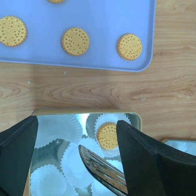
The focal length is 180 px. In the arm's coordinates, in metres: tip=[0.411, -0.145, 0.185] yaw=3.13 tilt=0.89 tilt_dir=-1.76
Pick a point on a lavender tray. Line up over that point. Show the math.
Lavender tray: pixel (104, 16)
Where the gripper would land: (58, 110)
Gap right in the image: about 0.082 m
Gap up in the image: about 0.172 m
Image right, in the arm's axes = (cos(yaw), sin(yaw)) = (cos(3.13), sin(3.13)) = (-1.000, 0.012)
Image up, in the arm's axes = (-sin(yaw), cos(yaw)) = (-0.012, -1.000)
Move = gap right * image right + gap up * image up = 0.082 * (-1.000, 0.012) + 0.172 * (-0.012, -1.000) = (-0.084, -0.171) m
Target = tip + move = (0.411, -0.145) + (-0.084, -0.171) = (0.327, -0.316) m
Length of the move = sqrt((-0.084)^2 + (-0.171)^2) = 0.191 m
Lined up before moving (within 0.02 m)? 0.191 >= 0.02, so no
